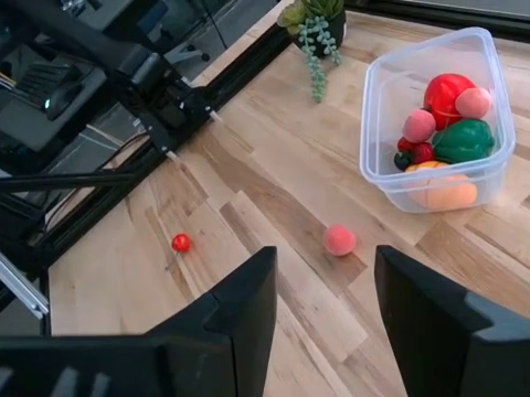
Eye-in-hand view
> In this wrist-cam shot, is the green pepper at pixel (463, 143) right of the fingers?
yes
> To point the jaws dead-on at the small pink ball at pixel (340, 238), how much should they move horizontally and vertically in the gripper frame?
right: 0.032 m; down: 0.111 m
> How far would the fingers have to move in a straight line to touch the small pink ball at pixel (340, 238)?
0.261 m
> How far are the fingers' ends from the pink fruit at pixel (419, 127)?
0.295 m
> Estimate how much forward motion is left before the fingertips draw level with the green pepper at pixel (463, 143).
0.235 m
